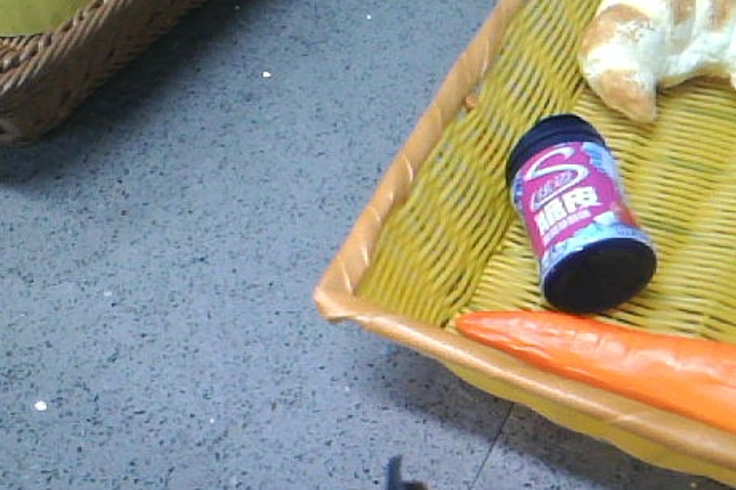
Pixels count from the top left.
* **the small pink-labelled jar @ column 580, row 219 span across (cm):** 4.1
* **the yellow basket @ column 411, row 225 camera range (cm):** 32.3
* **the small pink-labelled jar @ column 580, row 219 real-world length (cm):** 8.7
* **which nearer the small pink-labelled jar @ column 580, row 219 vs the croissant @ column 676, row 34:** small pink-labelled jar
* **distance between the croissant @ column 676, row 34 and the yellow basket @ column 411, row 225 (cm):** 19.9
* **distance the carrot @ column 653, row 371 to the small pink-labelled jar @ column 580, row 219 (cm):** 6.9
